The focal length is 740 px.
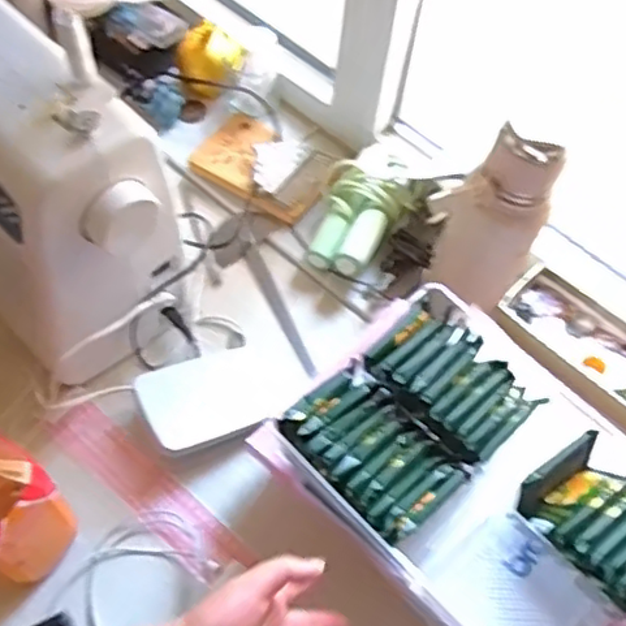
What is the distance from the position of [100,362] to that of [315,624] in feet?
1.229

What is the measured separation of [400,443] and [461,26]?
507mm

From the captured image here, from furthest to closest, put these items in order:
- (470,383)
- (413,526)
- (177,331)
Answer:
(177,331) > (470,383) > (413,526)

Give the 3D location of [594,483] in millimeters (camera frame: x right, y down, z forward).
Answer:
(226, 138, 593)

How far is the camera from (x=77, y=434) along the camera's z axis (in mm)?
765

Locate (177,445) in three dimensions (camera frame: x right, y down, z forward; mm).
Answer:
(-129, 127, 695)

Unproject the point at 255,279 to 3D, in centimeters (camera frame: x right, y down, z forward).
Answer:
(-6.8, -3.9, 88.9)

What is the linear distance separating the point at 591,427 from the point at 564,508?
0.070m

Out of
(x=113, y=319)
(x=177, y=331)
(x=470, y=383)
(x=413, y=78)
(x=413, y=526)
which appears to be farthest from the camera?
(x=413, y=78)

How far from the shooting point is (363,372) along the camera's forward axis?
0.620 m

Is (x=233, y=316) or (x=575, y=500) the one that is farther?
(x=233, y=316)

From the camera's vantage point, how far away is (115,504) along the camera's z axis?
28.61 inches

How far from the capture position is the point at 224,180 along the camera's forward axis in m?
0.958

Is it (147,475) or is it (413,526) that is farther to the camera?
(147,475)

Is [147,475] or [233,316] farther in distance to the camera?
[233,316]

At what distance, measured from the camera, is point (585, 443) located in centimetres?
60.2

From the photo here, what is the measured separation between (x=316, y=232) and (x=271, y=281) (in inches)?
3.13

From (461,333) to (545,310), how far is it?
0.840ft

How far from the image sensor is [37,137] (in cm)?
57.6

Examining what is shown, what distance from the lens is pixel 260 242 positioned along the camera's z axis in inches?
35.95

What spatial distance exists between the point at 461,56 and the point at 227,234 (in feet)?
1.100

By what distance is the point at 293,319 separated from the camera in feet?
2.824

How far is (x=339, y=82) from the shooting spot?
0.932 meters
